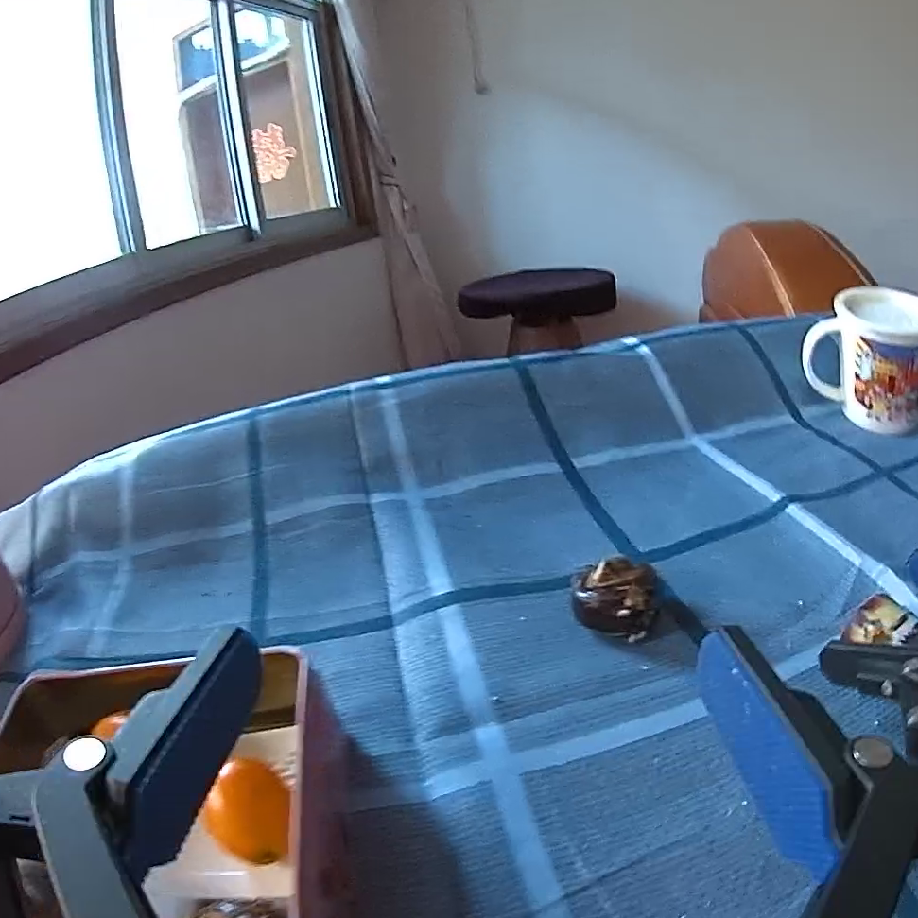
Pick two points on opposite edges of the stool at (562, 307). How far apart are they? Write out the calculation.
True span ~ 54.8 cm
Endpoints: (469, 319), (617, 300)
Span in the image = sqrt((617 - 469)**2 + (319 - 300)**2) = 149 px
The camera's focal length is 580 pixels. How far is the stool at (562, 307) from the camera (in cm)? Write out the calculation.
Depth = focal length * true span / span in the image = 580 * 54.8 / 149 = 213.3 cm
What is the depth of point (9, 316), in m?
0.874
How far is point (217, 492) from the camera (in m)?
0.374
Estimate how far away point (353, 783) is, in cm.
19.7
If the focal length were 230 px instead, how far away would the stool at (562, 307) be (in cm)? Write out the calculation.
Depth = focal length * true span / span in the image = 230 * 54.8 / 149 = 84.6 cm
